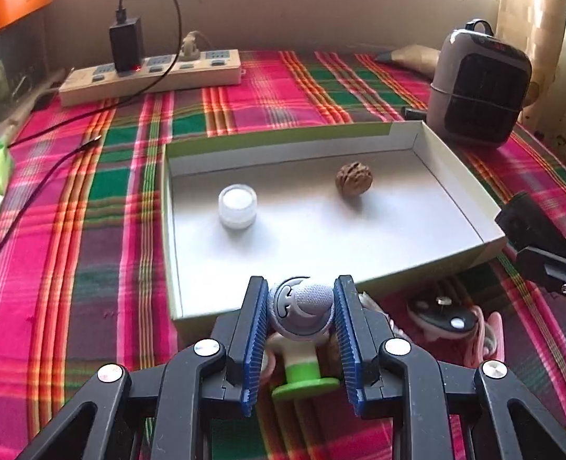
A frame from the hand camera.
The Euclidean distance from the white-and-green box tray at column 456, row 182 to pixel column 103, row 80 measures 0.419 m.
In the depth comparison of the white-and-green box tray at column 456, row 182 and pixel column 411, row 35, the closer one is the white-and-green box tray at column 456, row 182.
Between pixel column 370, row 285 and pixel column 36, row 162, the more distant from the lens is pixel column 36, row 162.
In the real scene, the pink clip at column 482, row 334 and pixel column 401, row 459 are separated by 0.151 m, point to point.
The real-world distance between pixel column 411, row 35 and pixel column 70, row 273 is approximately 0.649 m.
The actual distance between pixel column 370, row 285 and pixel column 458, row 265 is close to 0.077 m.
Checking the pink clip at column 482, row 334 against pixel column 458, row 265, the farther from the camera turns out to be pixel column 458, row 265.
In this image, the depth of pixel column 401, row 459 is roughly 0.048 m.
